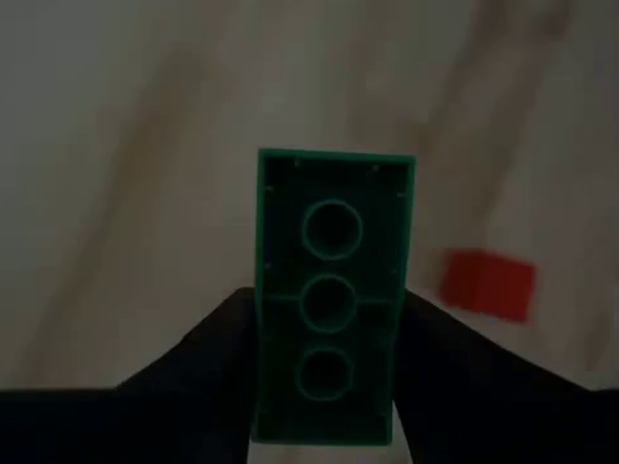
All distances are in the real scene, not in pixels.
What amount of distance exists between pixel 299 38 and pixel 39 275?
0.560ft

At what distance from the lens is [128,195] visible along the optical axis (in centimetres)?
19.4

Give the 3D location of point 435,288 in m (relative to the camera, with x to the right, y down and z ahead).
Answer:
(0.065, 0.029, 0.222)

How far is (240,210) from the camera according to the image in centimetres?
20.4

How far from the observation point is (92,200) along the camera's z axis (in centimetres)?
19.1

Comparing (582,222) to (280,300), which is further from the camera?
(582,222)

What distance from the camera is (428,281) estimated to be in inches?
8.70

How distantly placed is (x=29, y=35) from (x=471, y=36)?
0.222 metres

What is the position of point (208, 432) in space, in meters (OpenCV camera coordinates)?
(-0.014, 0.027, 0.056)

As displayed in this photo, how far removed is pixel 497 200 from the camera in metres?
0.229

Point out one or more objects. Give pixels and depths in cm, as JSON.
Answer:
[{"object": "green brick", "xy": [329, 303], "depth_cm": 9.0}]

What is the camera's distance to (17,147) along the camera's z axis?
0.185 meters

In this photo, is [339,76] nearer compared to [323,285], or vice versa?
[323,285]

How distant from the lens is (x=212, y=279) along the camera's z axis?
7.89 inches

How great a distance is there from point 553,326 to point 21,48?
12.01 inches

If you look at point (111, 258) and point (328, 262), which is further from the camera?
point (111, 258)

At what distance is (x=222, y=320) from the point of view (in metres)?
0.082

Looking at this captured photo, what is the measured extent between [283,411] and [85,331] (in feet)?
0.462
